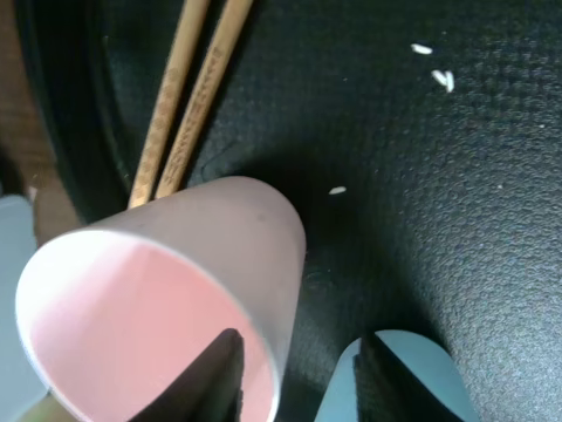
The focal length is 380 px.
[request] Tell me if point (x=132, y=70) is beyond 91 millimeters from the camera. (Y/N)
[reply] Y.
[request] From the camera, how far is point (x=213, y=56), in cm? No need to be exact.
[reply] The camera is 15 centimeters from point (x=213, y=56).
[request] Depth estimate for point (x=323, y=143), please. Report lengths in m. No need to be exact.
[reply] It's 0.15 meters away.
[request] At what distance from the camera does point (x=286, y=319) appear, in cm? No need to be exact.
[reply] Maybe 11 centimeters.
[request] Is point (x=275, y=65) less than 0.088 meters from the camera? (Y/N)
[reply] N.
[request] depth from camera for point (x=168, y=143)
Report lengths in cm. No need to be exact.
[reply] I'd say 17 centimeters.
